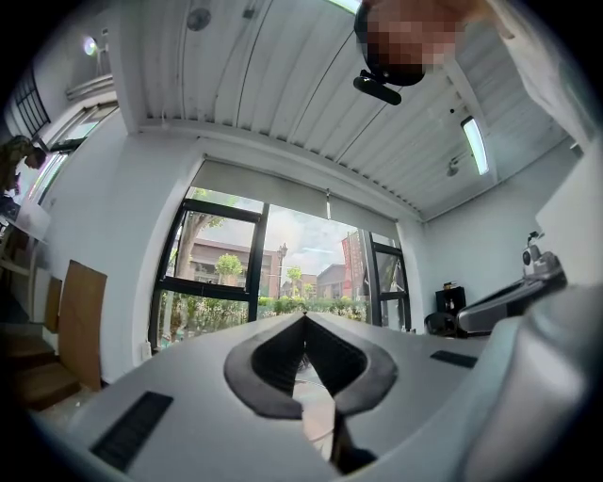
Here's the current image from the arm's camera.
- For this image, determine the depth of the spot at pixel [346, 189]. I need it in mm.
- Approximately 1959 millimeters
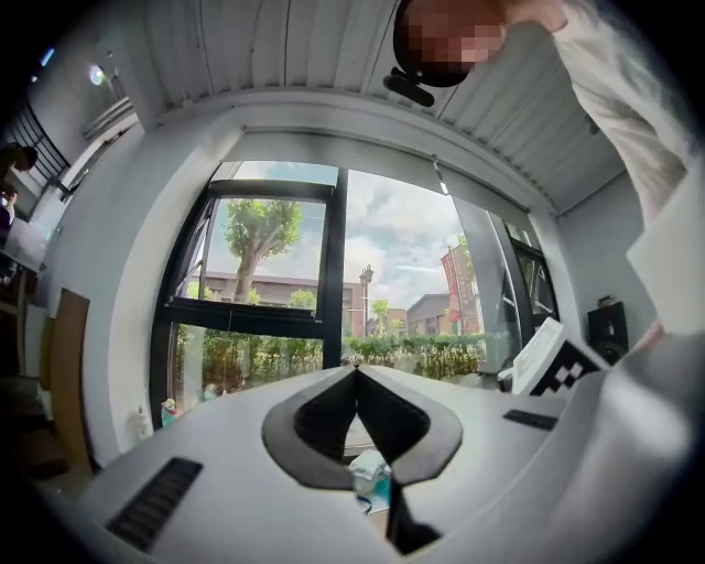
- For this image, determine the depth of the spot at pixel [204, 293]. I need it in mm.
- Approximately 705 millimeters
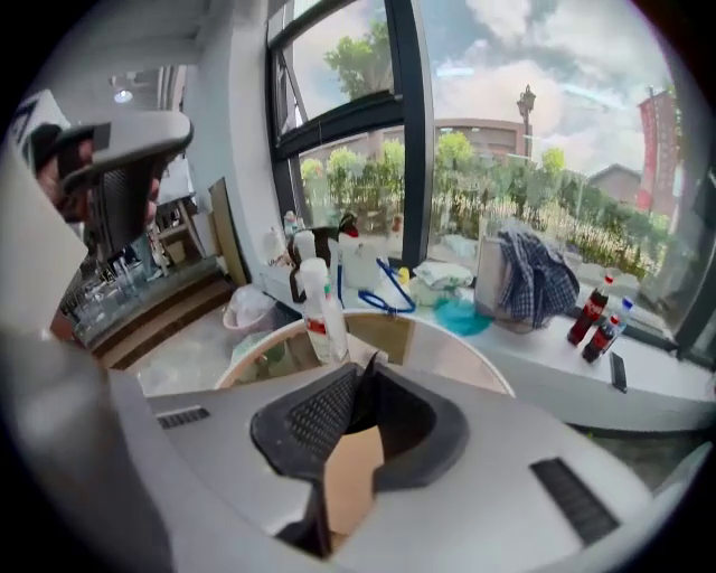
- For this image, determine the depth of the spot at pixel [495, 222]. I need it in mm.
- Approximately 502 millimeters
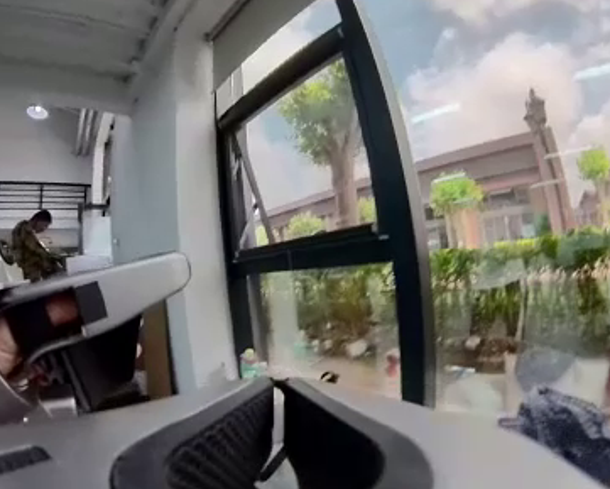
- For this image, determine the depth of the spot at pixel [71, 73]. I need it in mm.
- Approximately 1425 millimeters
